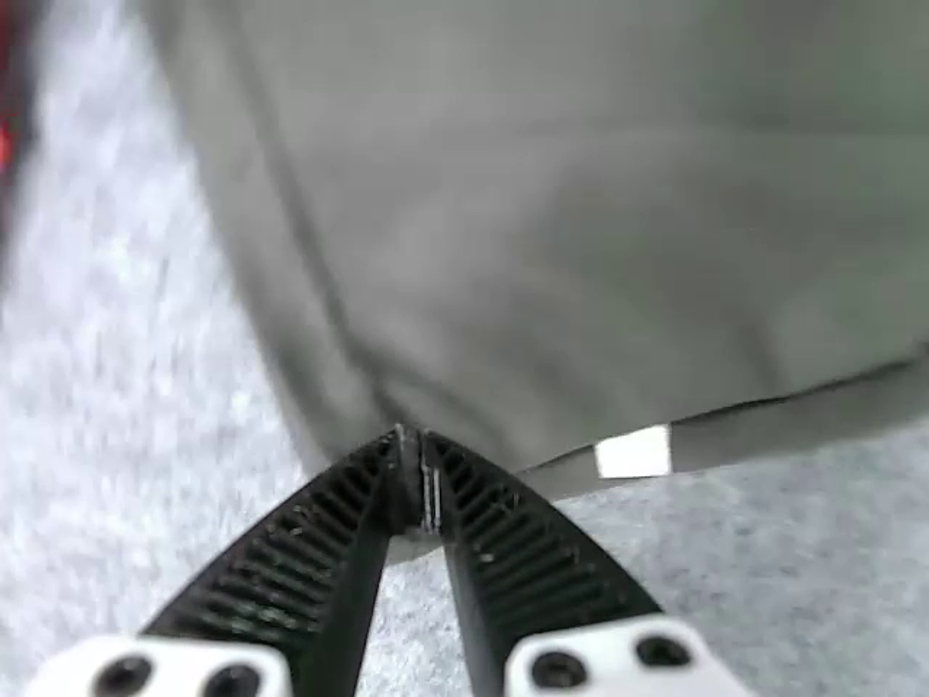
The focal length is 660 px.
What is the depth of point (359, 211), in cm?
14.5
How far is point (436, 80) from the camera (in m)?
0.140
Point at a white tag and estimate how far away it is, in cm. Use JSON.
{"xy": [633, 452], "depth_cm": 14.8}
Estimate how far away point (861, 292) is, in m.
0.141
